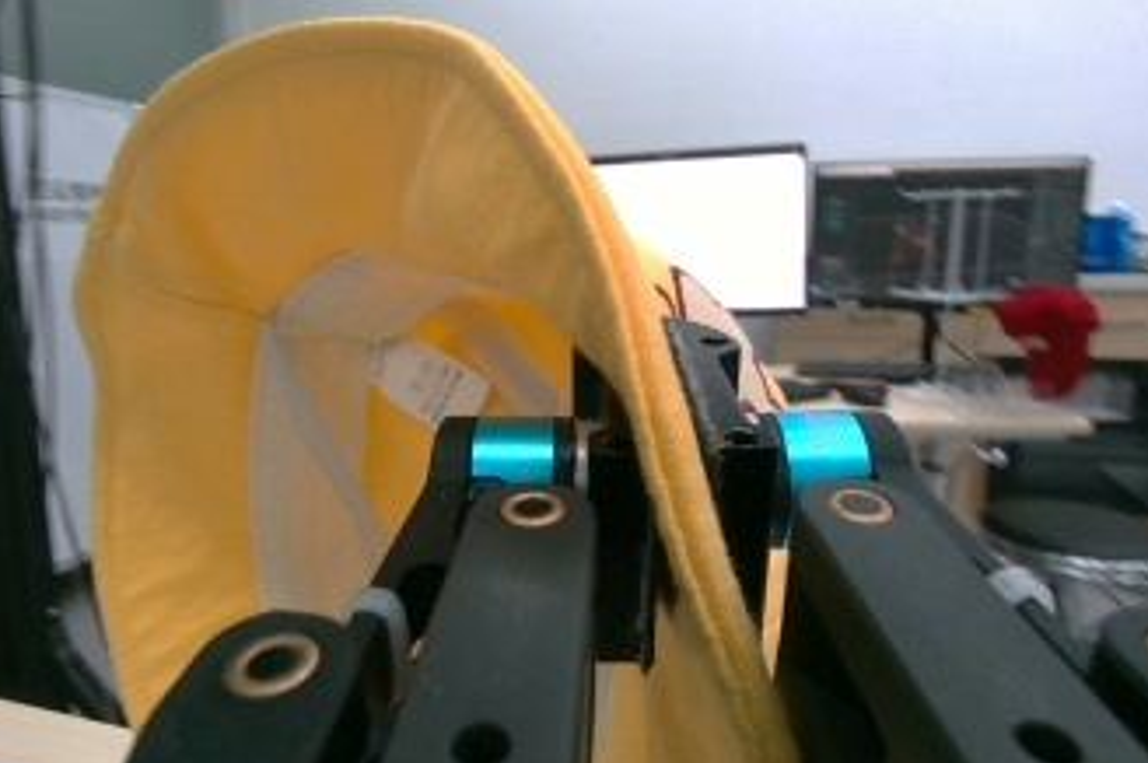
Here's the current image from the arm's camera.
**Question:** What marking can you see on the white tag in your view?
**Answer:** The tag has small dark printed marks that are too blurry to read.

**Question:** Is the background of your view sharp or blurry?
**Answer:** Somewhat blurry

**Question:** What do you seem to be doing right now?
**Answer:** Gripping a yellow hat by its brim

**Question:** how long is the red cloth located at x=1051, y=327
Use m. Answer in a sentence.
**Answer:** The estimate for the length of the red cloth located at x=1051, y=327 is 0.19 m.

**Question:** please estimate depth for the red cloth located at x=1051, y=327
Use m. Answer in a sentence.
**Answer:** The camera sees the red cloth located at x=1051, y=327 at a depth of 1.31 m.

